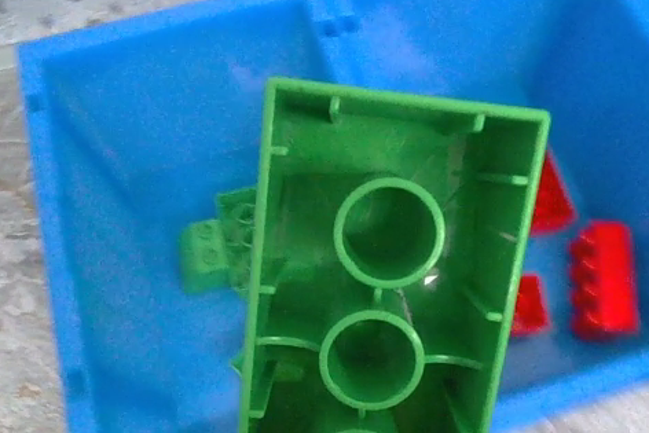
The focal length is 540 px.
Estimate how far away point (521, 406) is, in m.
0.255
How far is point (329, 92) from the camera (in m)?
0.069
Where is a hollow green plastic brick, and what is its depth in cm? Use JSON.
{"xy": [396, 198], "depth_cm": 8.4}
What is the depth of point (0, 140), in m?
0.371
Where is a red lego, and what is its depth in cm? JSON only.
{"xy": [604, 267], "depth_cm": 30.0}
